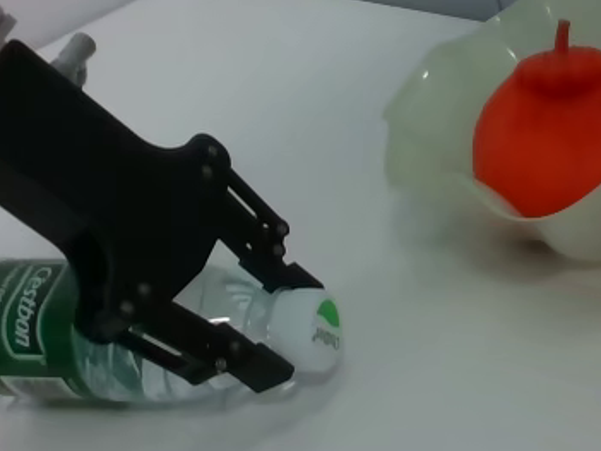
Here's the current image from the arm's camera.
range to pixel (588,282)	41.2 cm
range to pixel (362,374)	41.4 cm
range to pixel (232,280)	42.1 cm
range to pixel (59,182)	33.4 cm
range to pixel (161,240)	35.3 cm
